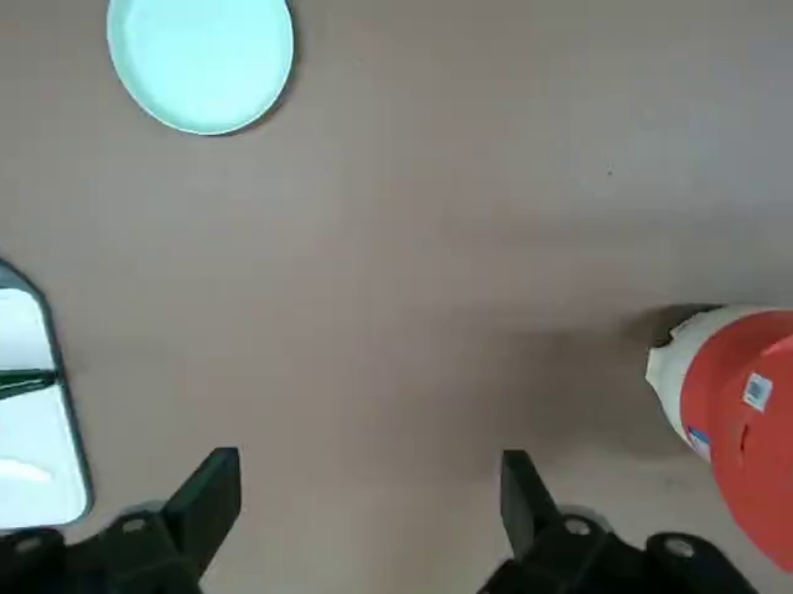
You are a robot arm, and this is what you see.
> Say whether the arm needs to shift left or right to align with the white sticker seen at (757, 391).
right
> What is the remaining forward travel for the fingers to reach the white sticker seen at (757, 391) in metres?
approximately 0.245 m
